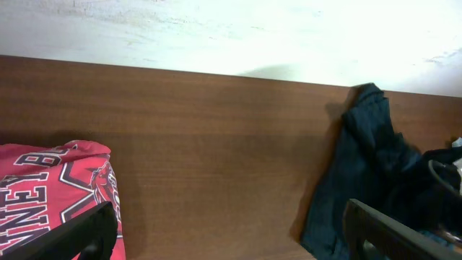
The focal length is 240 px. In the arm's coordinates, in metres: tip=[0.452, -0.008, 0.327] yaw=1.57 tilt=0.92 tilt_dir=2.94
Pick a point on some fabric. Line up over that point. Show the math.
Fabric: pixel (58, 179)
Where the gripper would land: (177, 233)
Error right in the picture ≈ -0.166 m
Error up in the picture ≈ 0.060 m
Picture right, in the arm's axes = (cos(yaw), sin(yaw)) = (cos(1.57), sin(1.57)) = (0.001, 1.000)
Picture up, in the arm's axes = (-sin(yaw), cos(yaw)) = (-1.000, 0.001)
Move = error right × picture right + error up × picture up = -0.166 × (0.001, 1.000) + 0.060 × (-1.000, 0.001) = (-0.060, -0.166) m
New position = tip + move = (0.452, -0.008) + (-0.060, -0.166) = (0.392, -0.174) m
Length of the move = √((-0.060)² + (-0.166)²) = 0.177 m
Lined up before moving (within 0.02 m)? 0.177 ≥ 0.02, so no
